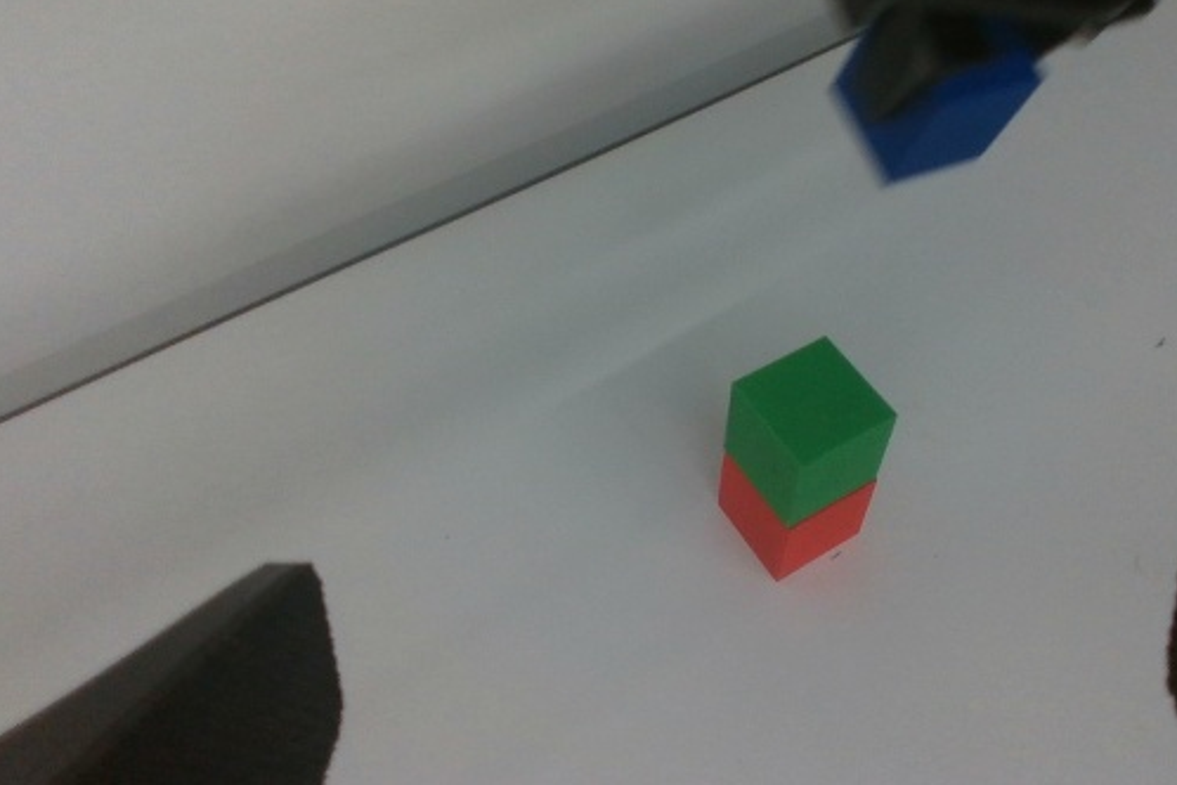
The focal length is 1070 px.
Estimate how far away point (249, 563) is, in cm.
48.9
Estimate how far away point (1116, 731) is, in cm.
46.6
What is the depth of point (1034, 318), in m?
0.615
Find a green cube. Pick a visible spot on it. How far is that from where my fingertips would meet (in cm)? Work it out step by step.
Where the fingertips would meet: at (739, 639), depth ≈ 11.9 cm
Green cube: at (811, 417), depth ≈ 42.8 cm
Forward = object depth - fingertip depth = 42.8 - 11.9 = 30.9 cm
Right of the fingertips ≈ 3.9 cm
Down from the fingertips ≈ -0.8 cm
Straight-line distance = sqrt(forward^2 + right^2 + down^2) = sqrt(30.9^2 + 3.9^2 + (-0.8)^2) = 31.2 cm
